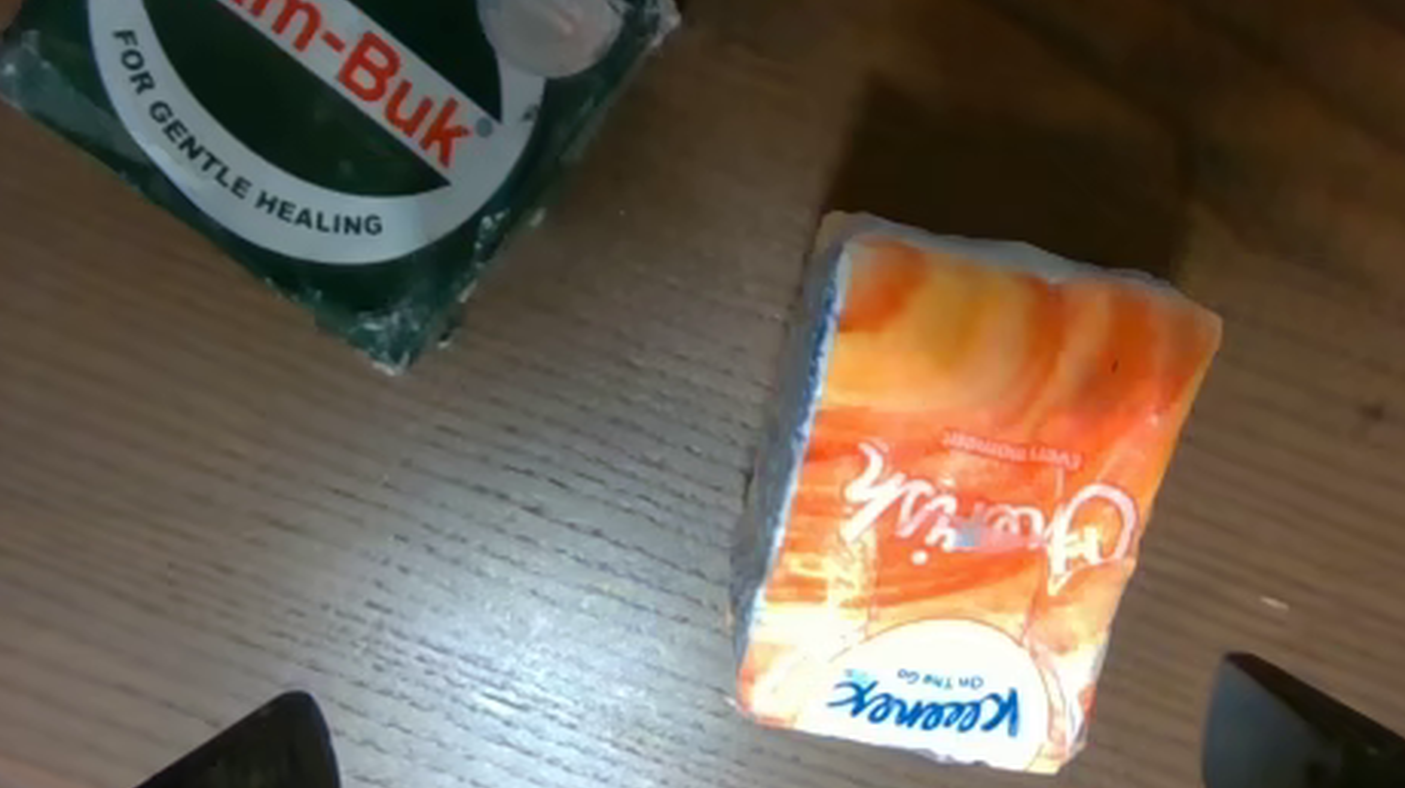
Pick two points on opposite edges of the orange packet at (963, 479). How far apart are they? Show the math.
Physical span ~ 7.3 cm
Endpoints: (887, 745), (1031, 249)
Span in the image = sqrt((1031 - 887)**2 + (745 - 249)**2) = 516 px
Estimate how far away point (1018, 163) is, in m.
0.149
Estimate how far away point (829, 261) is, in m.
0.130
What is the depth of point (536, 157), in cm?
12.6
